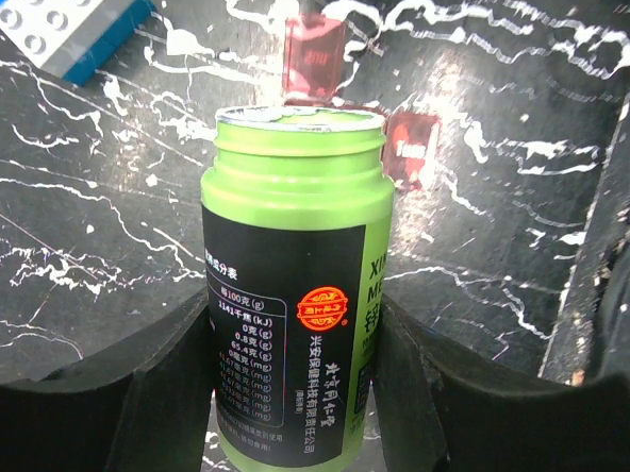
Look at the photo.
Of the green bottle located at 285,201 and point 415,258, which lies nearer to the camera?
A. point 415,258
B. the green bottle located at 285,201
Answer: B. the green bottle located at 285,201
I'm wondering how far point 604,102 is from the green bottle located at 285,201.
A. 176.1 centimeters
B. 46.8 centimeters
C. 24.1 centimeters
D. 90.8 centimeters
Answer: C. 24.1 centimeters
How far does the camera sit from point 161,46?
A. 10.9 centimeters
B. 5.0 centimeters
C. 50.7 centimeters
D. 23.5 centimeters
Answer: D. 23.5 centimeters
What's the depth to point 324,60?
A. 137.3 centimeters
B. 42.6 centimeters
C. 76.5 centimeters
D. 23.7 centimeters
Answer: D. 23.7 centimeters
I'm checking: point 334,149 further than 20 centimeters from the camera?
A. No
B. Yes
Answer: A. No
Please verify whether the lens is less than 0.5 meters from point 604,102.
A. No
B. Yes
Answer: B. Yes
